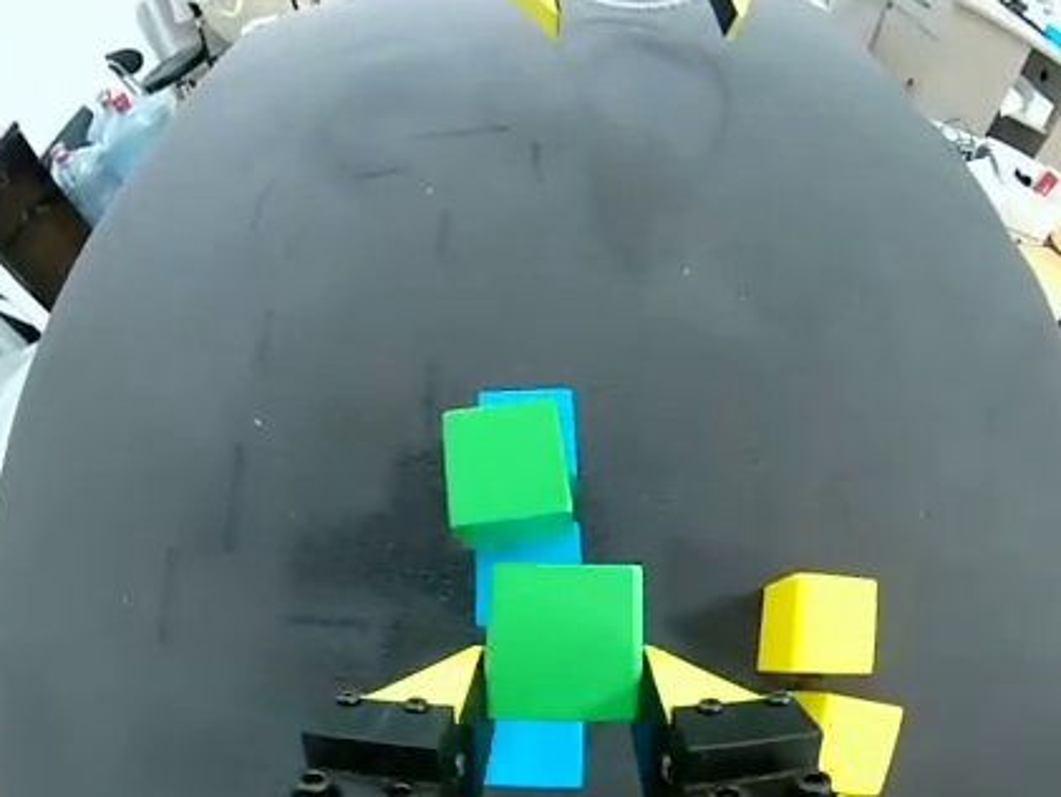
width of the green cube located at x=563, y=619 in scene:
3.0 cm
